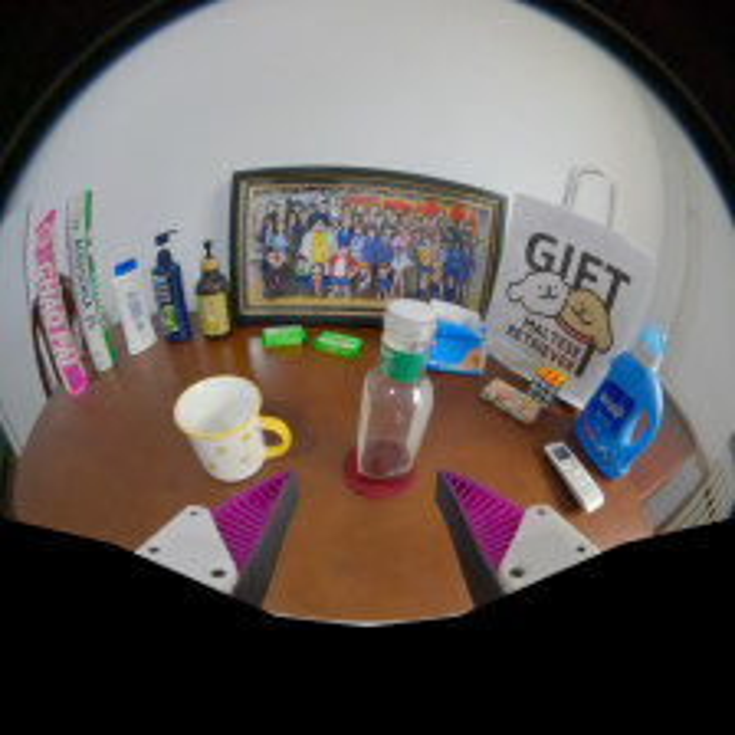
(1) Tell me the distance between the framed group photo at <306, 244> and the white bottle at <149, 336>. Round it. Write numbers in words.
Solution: Forty centimetres
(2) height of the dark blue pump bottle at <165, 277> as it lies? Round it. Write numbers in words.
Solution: Seventeen centimetres
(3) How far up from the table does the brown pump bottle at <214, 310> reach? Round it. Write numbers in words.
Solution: Sixteen centimetres
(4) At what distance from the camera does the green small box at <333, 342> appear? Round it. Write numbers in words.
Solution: Fifty-two centimetres
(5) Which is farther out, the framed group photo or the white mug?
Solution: The framed group photo
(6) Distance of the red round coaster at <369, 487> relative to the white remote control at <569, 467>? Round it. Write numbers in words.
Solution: Twenty-nine centimetres
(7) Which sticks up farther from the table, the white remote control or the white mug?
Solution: The white mug
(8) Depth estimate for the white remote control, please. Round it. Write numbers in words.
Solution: Thirty-two centimetres
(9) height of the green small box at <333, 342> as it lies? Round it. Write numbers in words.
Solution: Two centimetres
